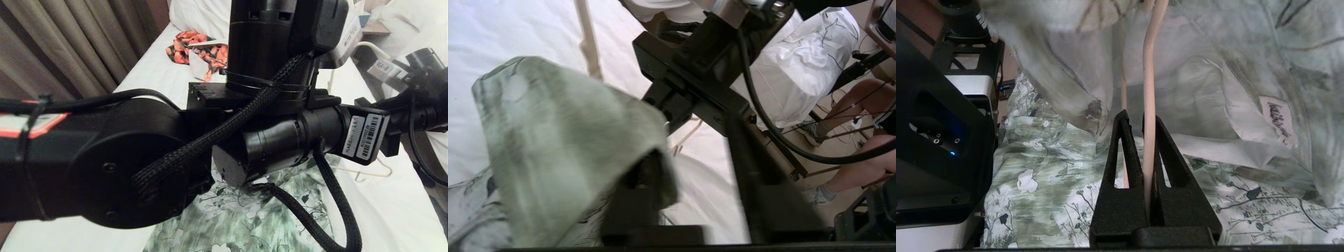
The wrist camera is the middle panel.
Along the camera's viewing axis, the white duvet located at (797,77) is 902 mm out.
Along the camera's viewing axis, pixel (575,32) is 467 mm out.
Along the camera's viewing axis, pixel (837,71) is 1036 mm out.
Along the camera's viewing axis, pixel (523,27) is 428 mm out.
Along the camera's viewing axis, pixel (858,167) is 1085 mm out.
